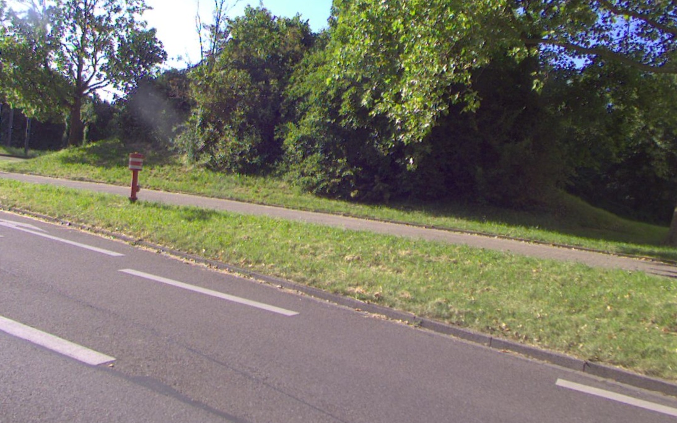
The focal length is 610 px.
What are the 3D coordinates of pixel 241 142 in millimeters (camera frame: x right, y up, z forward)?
(-3828, 2582, 23647)

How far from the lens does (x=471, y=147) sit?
20437mm

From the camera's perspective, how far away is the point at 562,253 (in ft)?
45.4

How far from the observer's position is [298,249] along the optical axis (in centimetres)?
1101

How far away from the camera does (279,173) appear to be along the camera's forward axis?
72.5 feet

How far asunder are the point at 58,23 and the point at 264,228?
78.6 feet

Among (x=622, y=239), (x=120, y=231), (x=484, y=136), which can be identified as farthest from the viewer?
(x=484, y=136)

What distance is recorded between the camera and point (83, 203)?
1474 cm

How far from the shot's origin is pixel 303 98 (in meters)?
22.5

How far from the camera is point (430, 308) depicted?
8092 mm

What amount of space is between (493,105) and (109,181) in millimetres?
14757

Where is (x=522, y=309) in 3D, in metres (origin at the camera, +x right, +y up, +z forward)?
(2.40, -1.24, 8.25)

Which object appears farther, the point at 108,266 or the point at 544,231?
the point at 544,231

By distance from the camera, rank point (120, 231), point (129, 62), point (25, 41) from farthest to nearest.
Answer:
point (25, 41) > point (129, 62) > point (120, 231)

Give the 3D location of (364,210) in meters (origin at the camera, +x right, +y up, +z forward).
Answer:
(0.77, 0.02, 18.78)

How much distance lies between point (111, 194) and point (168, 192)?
278cm

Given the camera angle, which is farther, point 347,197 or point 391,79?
point 347,197

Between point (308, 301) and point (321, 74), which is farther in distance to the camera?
point (321, 74)

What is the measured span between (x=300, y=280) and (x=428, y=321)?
7.46ft

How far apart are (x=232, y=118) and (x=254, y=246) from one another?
14.2 meters

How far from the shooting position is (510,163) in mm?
19377

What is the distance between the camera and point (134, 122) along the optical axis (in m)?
29.9

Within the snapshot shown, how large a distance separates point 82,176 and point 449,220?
15.3 m
